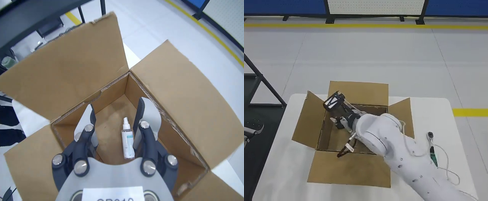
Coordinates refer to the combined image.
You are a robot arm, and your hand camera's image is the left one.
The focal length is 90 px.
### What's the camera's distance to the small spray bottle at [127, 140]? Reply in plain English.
The camera is separated from the small spray bottle at [127, 140] by 0.295 m.

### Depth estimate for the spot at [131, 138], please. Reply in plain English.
Measured from the camera, the spot at [131, 138] is 0.298 m away.

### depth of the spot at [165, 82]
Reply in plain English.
The spot at [165, 82] is at a depth of 0.214 m.

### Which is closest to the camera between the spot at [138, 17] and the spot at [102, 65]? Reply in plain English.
Of the spot at [138, 17] and the spot at [102, 65], the lower depth value goes to the spot at [102, 65].

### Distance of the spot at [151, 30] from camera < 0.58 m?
no

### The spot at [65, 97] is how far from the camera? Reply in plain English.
The spot at [65, 97] lies at roughly 0.190 m from the camera.

